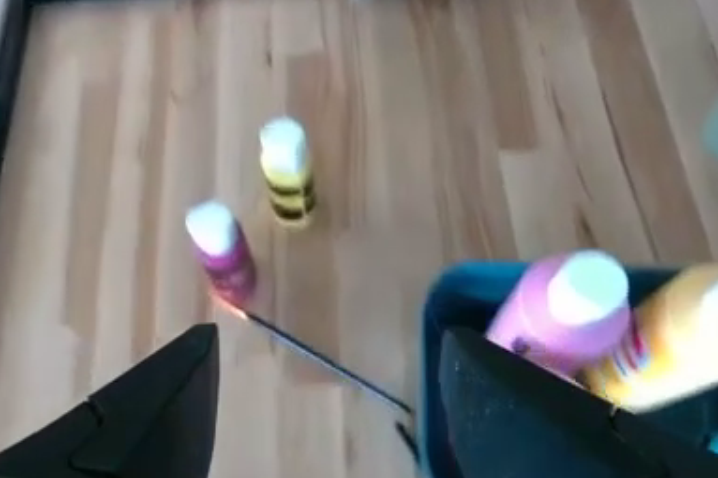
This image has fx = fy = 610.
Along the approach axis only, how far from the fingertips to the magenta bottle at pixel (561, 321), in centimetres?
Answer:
14.3 cm.
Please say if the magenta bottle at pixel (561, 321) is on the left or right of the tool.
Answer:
Right.
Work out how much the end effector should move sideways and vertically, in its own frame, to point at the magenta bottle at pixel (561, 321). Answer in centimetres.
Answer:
11.2 cm to the right / 6.0 cm down.
